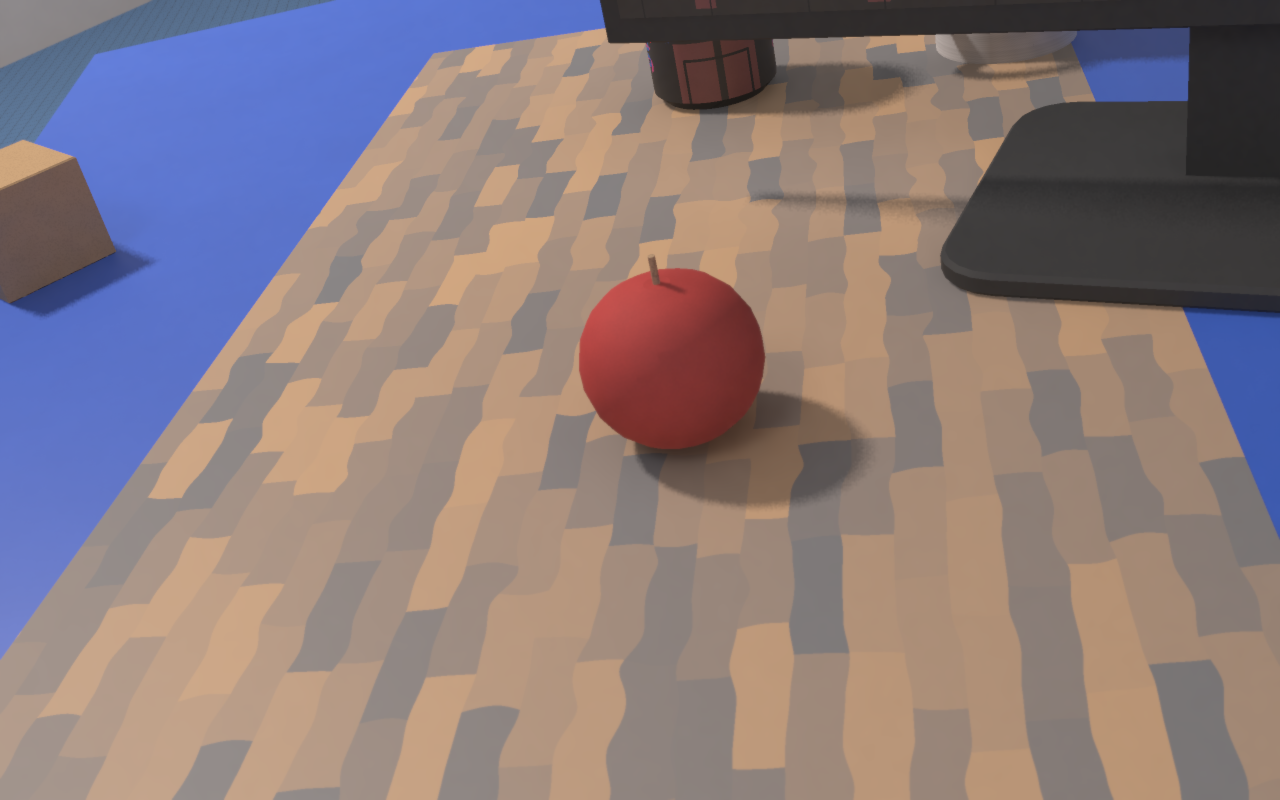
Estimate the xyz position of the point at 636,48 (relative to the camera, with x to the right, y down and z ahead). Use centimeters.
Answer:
(-0.2, -21.9, 86.1)

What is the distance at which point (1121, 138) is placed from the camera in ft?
1.972

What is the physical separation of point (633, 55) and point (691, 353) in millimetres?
452

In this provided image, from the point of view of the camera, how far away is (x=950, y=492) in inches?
17.03

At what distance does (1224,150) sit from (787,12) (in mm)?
185

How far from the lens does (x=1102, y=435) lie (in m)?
0.443

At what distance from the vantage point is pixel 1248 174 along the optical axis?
55.0 cm

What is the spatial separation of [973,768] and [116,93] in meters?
0.858

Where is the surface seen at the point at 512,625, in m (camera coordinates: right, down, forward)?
(-0.039, 0.068, 0.417)

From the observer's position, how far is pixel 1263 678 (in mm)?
347

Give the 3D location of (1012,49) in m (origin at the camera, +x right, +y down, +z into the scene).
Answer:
(0.195, -0.183, 0.722)

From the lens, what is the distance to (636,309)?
45.1 centimetres

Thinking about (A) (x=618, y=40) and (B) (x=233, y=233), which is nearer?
(A) (x=618, y=40)

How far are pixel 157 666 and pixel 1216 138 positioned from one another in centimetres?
43.8

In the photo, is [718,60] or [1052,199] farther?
[718,60]

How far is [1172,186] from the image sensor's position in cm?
55.5

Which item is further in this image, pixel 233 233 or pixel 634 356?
pixel 233 233

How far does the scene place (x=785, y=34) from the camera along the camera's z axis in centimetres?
59.3

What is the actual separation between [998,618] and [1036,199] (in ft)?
0.796

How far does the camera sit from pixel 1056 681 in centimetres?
35.9

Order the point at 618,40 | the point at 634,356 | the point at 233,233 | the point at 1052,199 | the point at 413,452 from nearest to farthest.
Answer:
1. the point at 634,356
2. the point at 413,452
3. the point at 1052,199
4. the point at 618,40
5. the point at 233,233

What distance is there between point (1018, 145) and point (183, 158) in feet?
1.654

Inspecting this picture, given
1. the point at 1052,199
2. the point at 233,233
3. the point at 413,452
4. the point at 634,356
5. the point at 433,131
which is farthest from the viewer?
the point at 433,131
